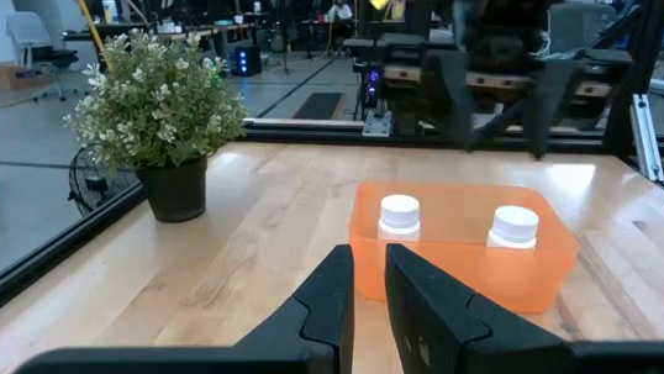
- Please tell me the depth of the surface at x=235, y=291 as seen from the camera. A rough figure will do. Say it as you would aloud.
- Thirty-six centimetres.
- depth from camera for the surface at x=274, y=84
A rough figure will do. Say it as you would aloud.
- Four hundred five centimetres.
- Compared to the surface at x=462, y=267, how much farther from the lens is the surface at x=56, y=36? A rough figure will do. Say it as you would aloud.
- Four hundred nine centimetres.
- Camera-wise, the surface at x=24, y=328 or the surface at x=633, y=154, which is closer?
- The surface at x=24, y=328.
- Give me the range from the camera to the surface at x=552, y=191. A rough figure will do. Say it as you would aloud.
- Fifty-five centimetres.
